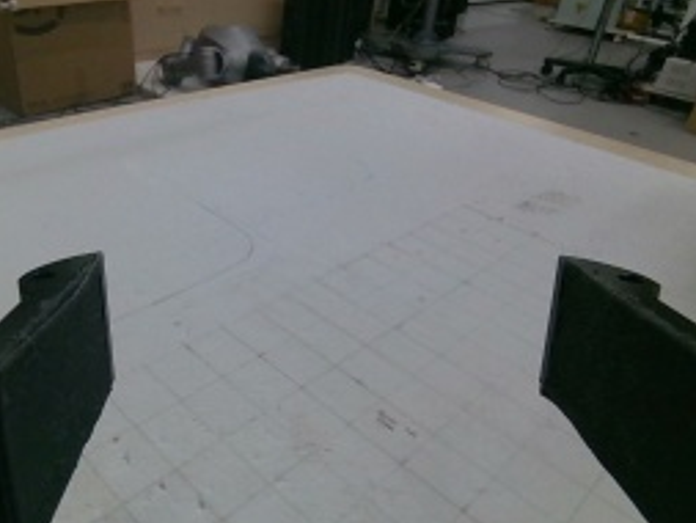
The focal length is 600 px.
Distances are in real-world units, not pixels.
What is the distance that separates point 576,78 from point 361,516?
3.833 m

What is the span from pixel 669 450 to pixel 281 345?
18.3cm

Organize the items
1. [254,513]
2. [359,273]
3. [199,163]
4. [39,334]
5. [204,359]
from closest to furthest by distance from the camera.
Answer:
[39,334]
[254,513]
[204,359]
[359,273]
[199,163]

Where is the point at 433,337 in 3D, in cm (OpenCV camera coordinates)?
(3.6, 3.3, 27.0)

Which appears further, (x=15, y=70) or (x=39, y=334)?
(x=15, y=70)

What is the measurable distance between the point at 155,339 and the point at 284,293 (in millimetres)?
69

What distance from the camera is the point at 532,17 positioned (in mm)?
5102

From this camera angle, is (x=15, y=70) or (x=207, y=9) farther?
(x=207, y=9)

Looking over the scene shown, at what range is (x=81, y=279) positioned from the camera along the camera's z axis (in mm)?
85

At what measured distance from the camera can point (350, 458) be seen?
0.202 m

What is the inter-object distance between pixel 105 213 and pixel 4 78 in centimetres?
221.9

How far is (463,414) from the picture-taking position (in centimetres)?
23.0

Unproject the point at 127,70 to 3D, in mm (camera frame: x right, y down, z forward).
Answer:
(-921, -802, 2387)

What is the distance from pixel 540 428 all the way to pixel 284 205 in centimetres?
19.7

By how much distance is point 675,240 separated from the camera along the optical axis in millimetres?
400

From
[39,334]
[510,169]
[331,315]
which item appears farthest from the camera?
[510,169]

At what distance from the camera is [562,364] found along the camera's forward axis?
0.332 feet

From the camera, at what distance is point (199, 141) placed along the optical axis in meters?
0.439

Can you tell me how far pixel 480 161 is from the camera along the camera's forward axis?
486 mm

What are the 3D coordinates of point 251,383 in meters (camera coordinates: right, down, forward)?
(-0.037, 0.047, 0.224)

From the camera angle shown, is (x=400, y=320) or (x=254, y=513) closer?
(x=254, y=513)

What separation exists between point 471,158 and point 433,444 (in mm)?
322

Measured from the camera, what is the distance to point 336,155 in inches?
17.93
